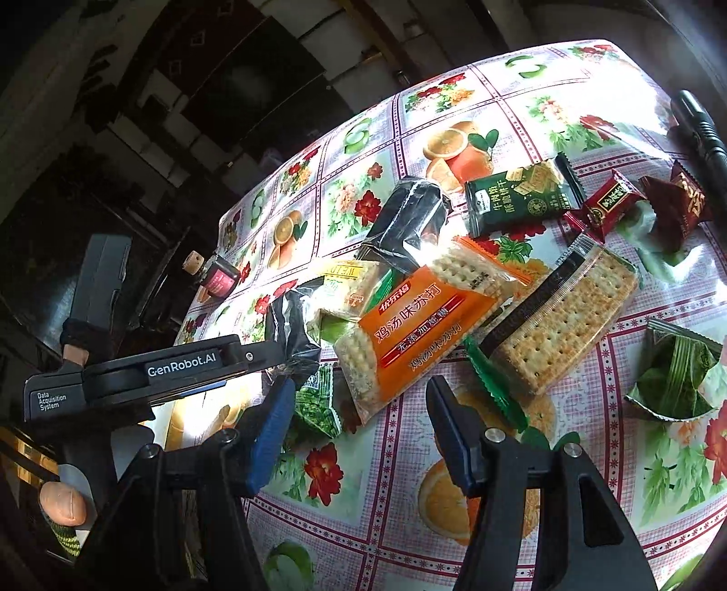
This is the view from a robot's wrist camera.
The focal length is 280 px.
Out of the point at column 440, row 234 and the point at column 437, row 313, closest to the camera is the point at column 437, row 313.
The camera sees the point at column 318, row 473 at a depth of 16.4 centimetres.
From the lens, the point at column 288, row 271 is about 33.4 centimetres away.
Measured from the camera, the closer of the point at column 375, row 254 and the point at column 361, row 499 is the point at column 361, row 499.
